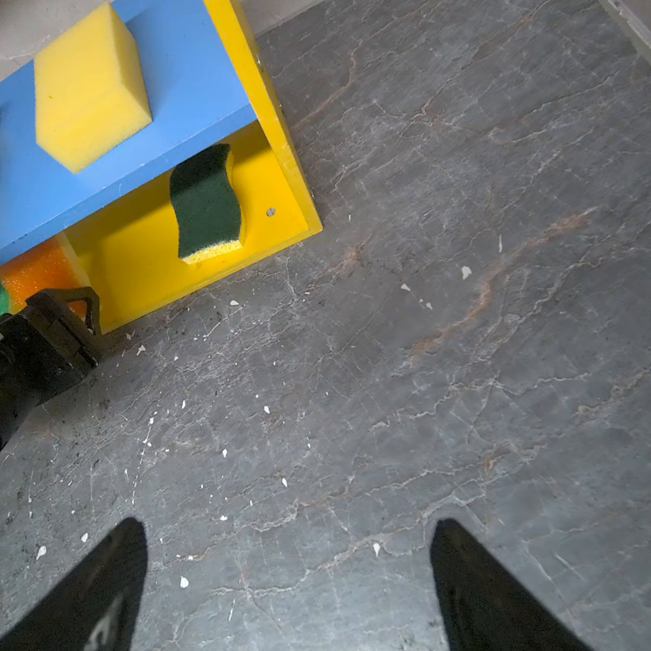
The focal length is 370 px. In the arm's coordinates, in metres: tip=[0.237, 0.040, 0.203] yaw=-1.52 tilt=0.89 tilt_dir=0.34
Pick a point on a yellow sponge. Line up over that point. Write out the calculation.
Yellow sponge: pixel (89, 87)
Spot straight below the gripper: (373, 498)
Gap right in the image ≈ -0.139 m
Gap up in the image ≈ 0.234 m
Image right, in the arm's axes = (cos(yaw), sin(yaw)) = (cos(-1.52), sin(-1.52)) = (0.051, -0.999)
Image up, in the arm's axes = (-sin(yaw), cos(yaw)) = (0.999, 0.051)
Move = gap right × image right + gap up × image up = -0.139 × (0.051, -0.999) + 0.234 × (0.999, 0.051) = (0.227, 0.151) m
Goal = tip + move = (0.237, 0.040) + (0.227, 0.151) = (0.464, 0.191) m
Length of the move = √(0.227² + 0.151²) = 0.273 m
Lined up before the move (within 0.02 m)? 0.273 ≥ 0.02, so no
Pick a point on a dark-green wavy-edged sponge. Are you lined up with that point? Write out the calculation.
Dark-green wavy-edged sponge: pixel (205, 202)
Spot straight below the gripper: (373, 498)
Gap right in the image ≈ -0.138 m
Gap up in the image ≈ 0.254 m
Image right, in the arm's axes = (cos(yaw), sin(yaw)) = (cos(-1.52), sin(-1.52)) = (0.051, -0.999)
Image up, in the arm's axes = (-sin(yaw), cos(yaw)) = (0.999, 0.051)
Move = gap right × image right + gap up × image up = -0.138 × (0.051, -0.999) + 0.254 × (0.999, 0.051) = (0.247, 0.151) m
Goal = tip + move = (0.237, 0.040) + (0.247, 0.151) = (0.484, 0.191) m
Length of the move = √(0.247² + 0.151²) = 0.289 m
Lined up (within 0.02 m)? 0.289 ≥ 0.02, so no
